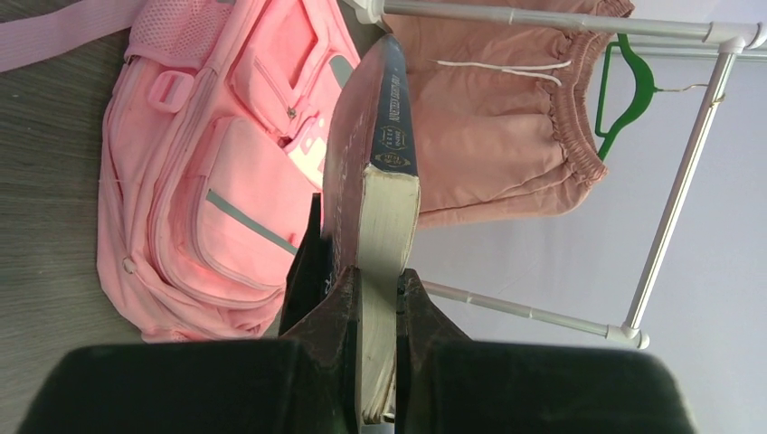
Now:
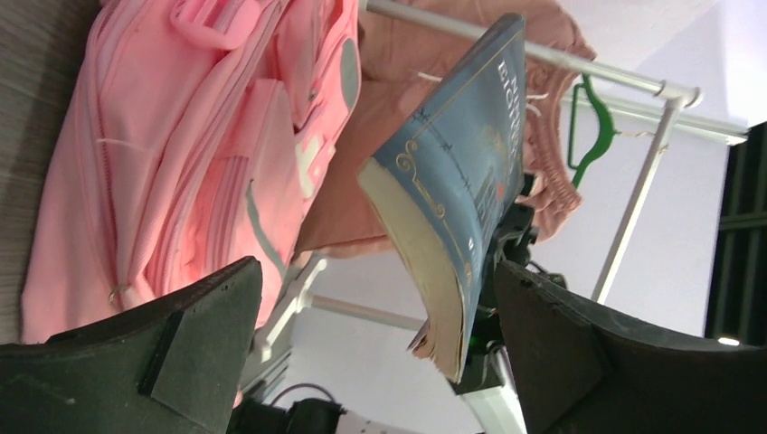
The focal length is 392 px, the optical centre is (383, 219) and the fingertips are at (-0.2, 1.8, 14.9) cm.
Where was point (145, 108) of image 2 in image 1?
[134, 157]
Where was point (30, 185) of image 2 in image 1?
[90, 204]
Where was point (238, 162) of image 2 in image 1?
[199, 179]
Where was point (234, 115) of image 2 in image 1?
[199, 147]
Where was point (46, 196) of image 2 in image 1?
[99, 210]
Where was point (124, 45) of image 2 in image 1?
[124, 119]
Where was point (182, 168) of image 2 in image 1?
[153, 190]
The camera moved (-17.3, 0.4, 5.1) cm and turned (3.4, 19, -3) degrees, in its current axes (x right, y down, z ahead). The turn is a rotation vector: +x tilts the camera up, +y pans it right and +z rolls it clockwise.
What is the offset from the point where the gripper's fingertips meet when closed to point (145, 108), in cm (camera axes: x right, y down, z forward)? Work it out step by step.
Match in image 1: (134, 157)
Lens distortion: small
With the camera's turn undone = (134, 157) rotated by (-3.4, -19, 3) degrees = (-99, 142)
Shift in x = -99 - 145 = -244 px
Pixels from centre = -99 - 383 = -482 px
Depth = (focal length * move right - pixels from centre * move ahead) / shift = (392 * (-17.3) - (-482) * 5.1) / (-244) = (-6781.6 - (-2458.2)) / (-244) = -4323.4 / (-244) = 17.7 cm
Right of the camera ≈ -10.9 cm
Down from the camera ≈ -5.1 cm
From the fingertips = (right, down, depth) - fingertips = (-10.9, -5.1, 17.7) - (-0.2, 1.8, 14.9) = (-10.7, -6.9, 2.8) cm
Between the fingers? no
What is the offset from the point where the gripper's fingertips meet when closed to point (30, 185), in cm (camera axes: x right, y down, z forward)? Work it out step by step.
Match in image 1: (90, 204)
Lens distortion: small
With the camera's turn undone = (90, 204) rotated by (-3.4, -19, 3) degrees = (-191, 200)
Shift in x = -191 - 30 = -221 px
Pixels from centre = -191 - 383 = -574 px
Depth = (focal length * move right - pixels from centre * move ahead) / shift = (392 * (-17.3) - (-574) * 5.1) / (-221) = (-6781.6 - (-2927.4)) / (-221) = -3854.2 / (-221) = 17.4 cm
Right of the camera ≈ -15.9 cm
Down from the camera ≈ -1.5 cm
From the fingertips = (right, down, depth) - fingertips = (-15.9, -1.5, 17.4) - (-0.2, 1.8, 14.9) = (-15.7, -3.3, 2.5) cm
Between the fingers? no
